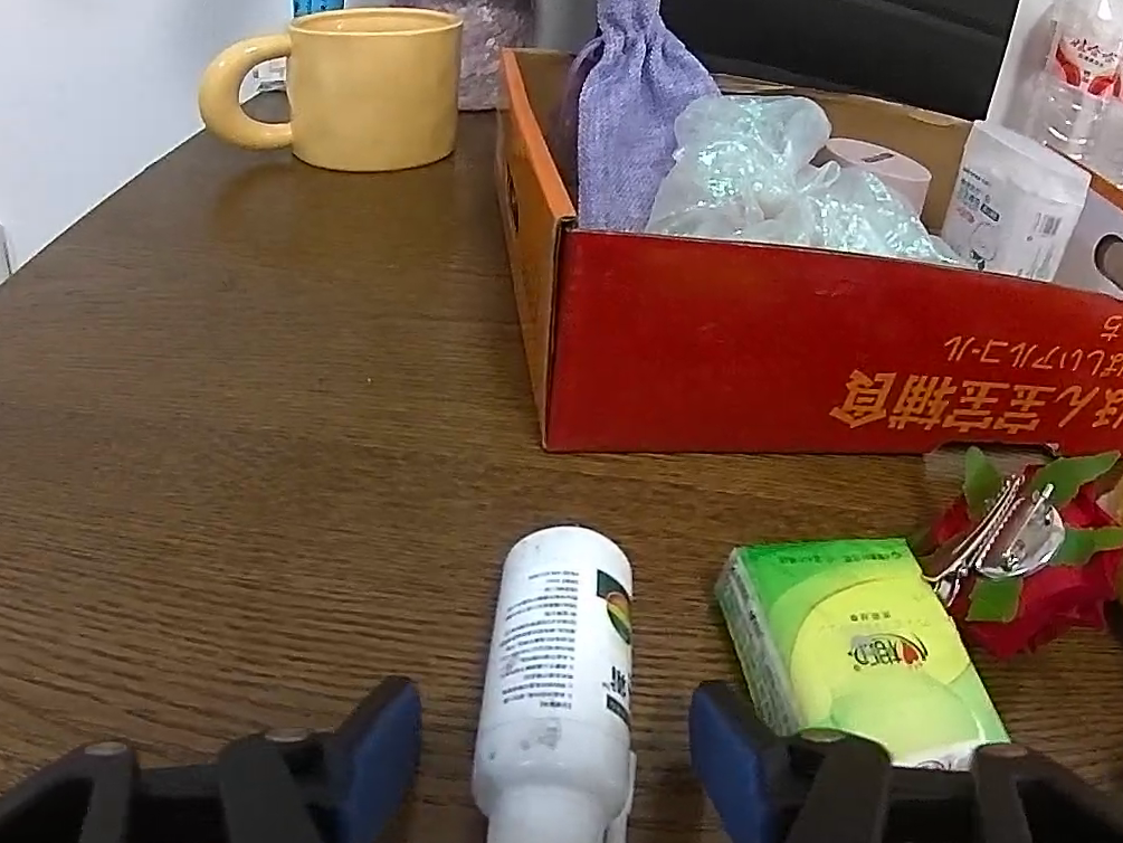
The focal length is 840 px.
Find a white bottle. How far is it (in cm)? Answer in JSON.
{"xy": [550, 759], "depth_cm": 13.5}
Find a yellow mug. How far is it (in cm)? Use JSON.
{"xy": [376, 73], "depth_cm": 37.1}
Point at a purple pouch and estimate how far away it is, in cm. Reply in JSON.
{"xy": [630, 83], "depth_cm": 33.4}
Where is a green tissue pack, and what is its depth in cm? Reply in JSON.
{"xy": [841, 633], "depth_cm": 17.2}
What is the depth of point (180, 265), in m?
0.31
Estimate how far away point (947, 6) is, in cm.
40.4
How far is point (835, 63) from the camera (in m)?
0.44
